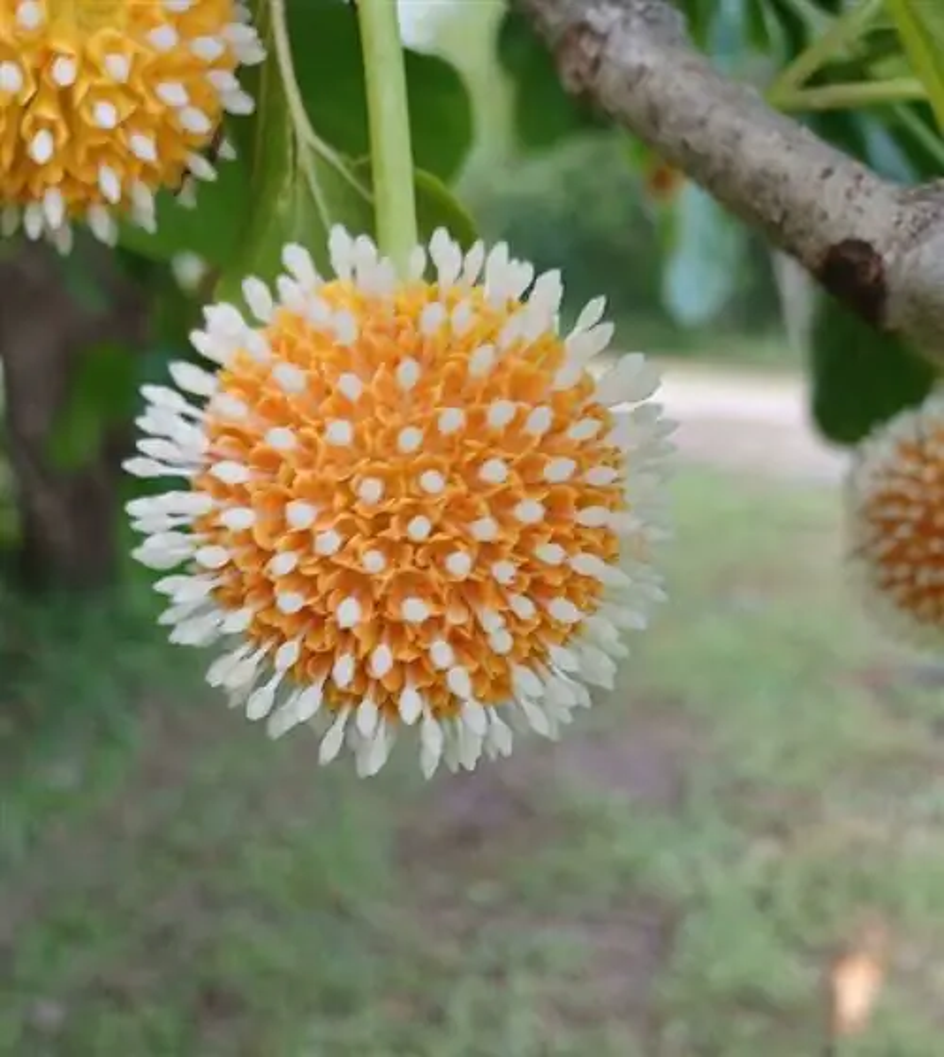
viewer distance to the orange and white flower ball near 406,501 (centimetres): 23.3
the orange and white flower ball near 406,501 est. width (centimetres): 4.9
